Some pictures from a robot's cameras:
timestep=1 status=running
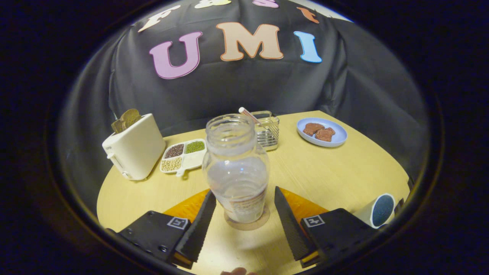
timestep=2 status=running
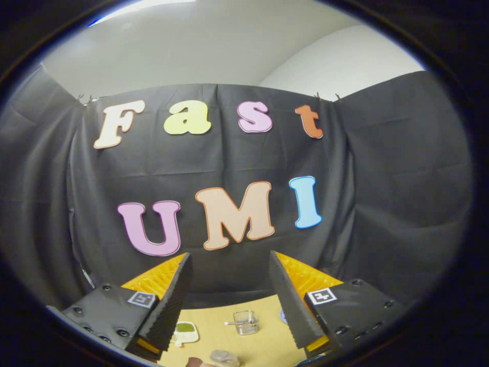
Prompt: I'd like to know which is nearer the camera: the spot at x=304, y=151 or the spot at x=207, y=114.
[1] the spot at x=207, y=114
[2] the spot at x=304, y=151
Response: [1]

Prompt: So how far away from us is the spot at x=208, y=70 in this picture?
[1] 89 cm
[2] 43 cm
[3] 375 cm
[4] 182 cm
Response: [4]

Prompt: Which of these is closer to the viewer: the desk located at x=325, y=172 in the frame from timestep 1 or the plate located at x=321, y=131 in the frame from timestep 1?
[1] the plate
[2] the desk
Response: [2]

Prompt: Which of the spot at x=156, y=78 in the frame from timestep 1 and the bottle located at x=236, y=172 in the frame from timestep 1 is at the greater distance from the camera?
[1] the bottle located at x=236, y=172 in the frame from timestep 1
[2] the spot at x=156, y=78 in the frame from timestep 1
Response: [2]

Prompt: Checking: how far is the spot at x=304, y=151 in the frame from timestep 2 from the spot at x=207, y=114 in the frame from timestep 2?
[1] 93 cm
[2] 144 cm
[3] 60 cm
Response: [3]

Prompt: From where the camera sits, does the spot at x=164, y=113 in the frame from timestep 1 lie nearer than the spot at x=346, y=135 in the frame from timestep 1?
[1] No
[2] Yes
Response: [1]

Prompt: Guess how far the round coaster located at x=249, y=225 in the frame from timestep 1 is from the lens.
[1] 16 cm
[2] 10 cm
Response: [1]

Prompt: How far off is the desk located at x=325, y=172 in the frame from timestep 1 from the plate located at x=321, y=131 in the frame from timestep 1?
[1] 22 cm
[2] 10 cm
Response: [1]

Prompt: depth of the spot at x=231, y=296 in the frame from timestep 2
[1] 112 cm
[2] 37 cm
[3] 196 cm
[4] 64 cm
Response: [4]

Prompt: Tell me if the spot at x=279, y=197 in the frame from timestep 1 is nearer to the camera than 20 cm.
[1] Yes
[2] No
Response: [1]

